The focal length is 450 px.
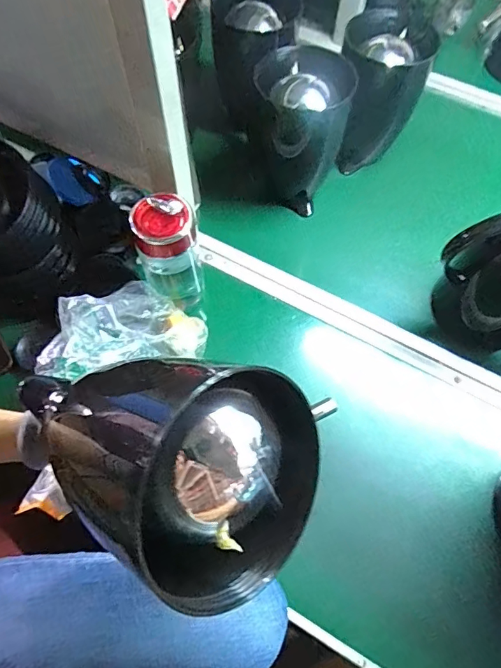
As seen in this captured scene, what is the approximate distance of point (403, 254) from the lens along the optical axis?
0.700m

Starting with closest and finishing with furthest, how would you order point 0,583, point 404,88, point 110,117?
point 0,583, point 404,88, point 110,117

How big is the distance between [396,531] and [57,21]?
70.3 centimetres

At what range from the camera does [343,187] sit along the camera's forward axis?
724mm

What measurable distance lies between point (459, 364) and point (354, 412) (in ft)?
0.544

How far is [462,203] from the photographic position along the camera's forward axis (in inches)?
27.94

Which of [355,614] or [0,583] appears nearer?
[0,583]

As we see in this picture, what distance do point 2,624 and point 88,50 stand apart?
2.110 ft

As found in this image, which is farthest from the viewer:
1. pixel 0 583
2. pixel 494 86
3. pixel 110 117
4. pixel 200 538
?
pixel 494 86

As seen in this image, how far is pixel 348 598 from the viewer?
48.6 cm

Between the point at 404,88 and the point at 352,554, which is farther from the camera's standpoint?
the point at 404,88

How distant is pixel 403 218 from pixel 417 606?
20.96 inches

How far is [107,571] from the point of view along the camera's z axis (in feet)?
1.323

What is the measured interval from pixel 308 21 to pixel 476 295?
0.673m

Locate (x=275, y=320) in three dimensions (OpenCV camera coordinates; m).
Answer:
(0.034, -0.019, 0.629)

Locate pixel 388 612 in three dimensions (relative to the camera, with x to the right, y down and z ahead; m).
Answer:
(0.147, 0.297, 0.479)

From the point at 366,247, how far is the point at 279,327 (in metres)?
0.211

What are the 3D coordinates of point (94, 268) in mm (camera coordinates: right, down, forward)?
(-213, -90, 615)

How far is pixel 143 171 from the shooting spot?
2.094 feet

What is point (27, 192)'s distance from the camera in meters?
0.491

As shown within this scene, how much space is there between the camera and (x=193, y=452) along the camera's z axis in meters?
0.262

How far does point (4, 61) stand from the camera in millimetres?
609

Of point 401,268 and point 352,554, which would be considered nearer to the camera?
point 352,554
